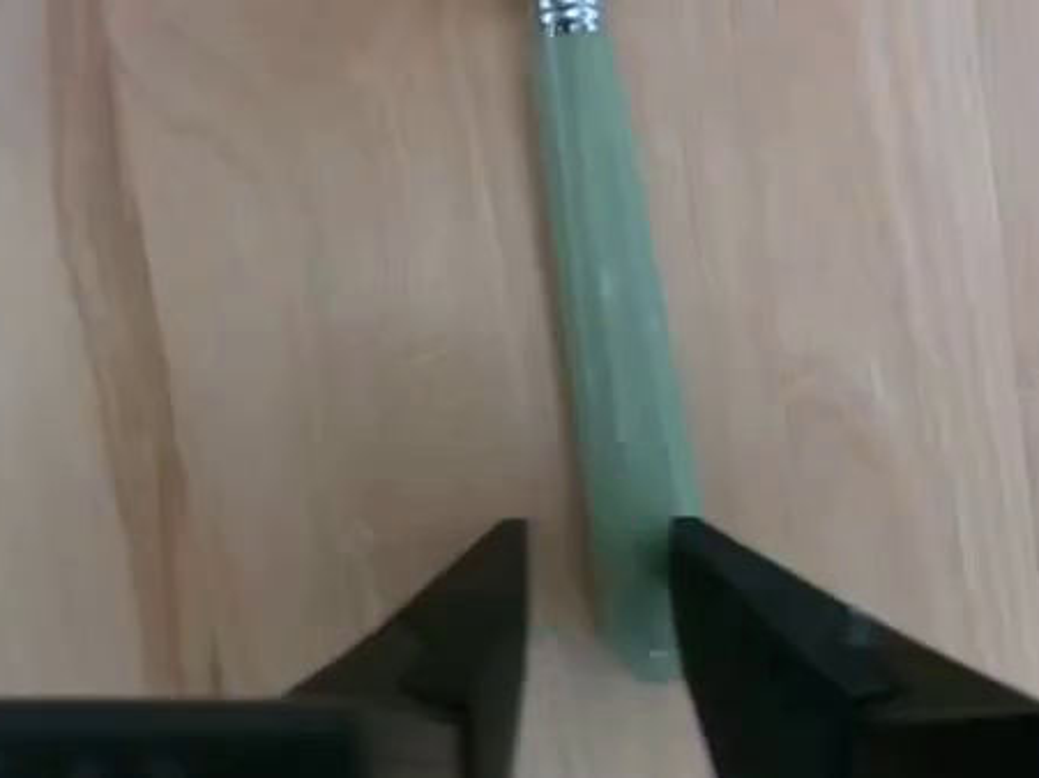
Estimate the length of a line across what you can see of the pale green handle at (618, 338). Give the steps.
True span: about 1.7 cm
Opposite edges: (561, 345), (669, 332)
Apparent span = sqrt((669 - 561)^2 + (345 - 332)^2) = 109 px
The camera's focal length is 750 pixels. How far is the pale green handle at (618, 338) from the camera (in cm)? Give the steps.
Distance from the camera = focal length * true span / apparent span = 750 * 1.7 / 109 = 11.7 cm
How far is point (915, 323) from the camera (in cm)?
12.7
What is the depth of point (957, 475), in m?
0.130
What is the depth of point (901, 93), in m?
0.125
